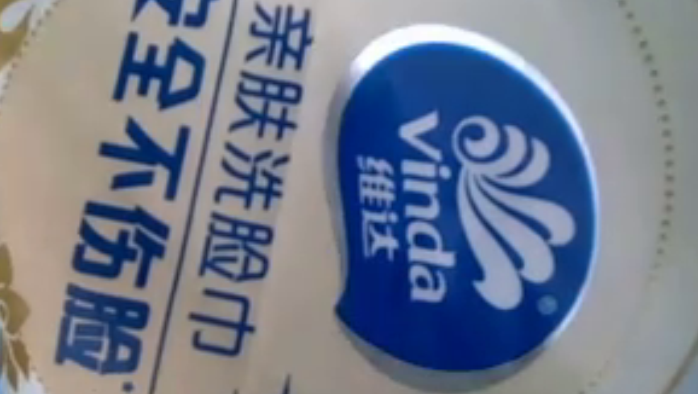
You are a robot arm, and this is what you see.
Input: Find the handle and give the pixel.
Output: not visible
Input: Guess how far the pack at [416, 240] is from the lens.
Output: about 6.1cm
